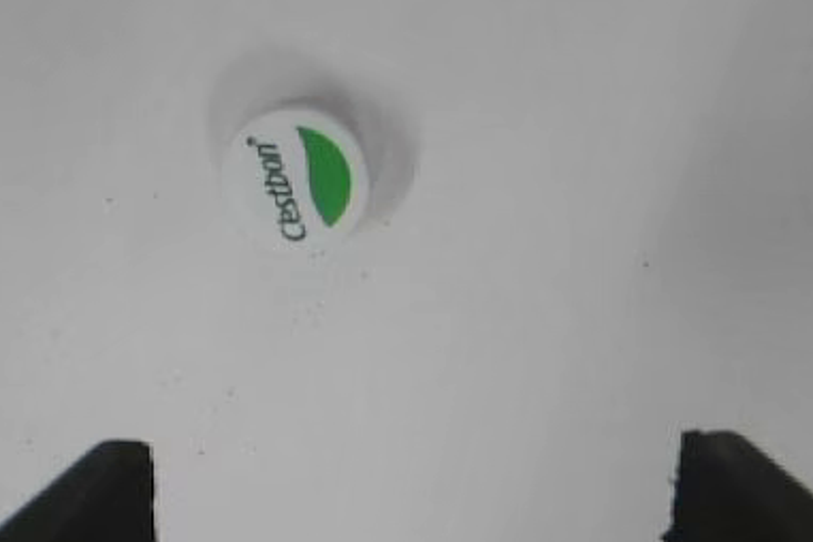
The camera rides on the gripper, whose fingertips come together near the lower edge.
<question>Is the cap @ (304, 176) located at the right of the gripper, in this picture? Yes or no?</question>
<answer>No.</answer>
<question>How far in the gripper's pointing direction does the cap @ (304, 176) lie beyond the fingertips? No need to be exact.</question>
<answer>Roughly 10 centimetres ahead of the tips.</answer>
